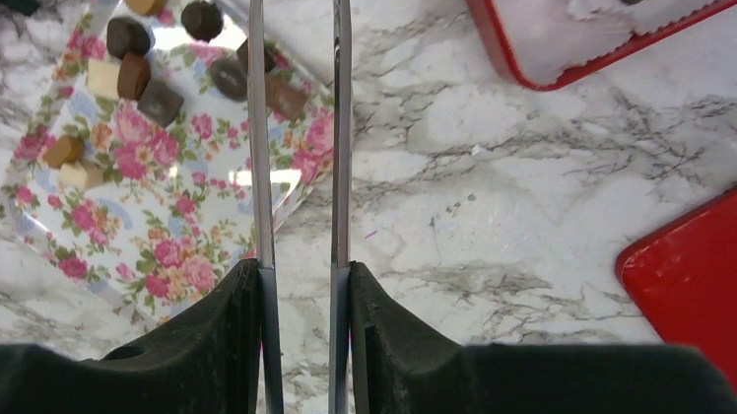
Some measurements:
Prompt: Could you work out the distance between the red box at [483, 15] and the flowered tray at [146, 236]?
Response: They're about 32.2 centimeters apart.

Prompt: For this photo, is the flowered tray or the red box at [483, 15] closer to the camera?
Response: the red box

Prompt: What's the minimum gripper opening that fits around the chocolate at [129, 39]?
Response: Roughly 3.0 centimeters.

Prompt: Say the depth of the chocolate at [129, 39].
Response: 31.0 centimeters, roughly.

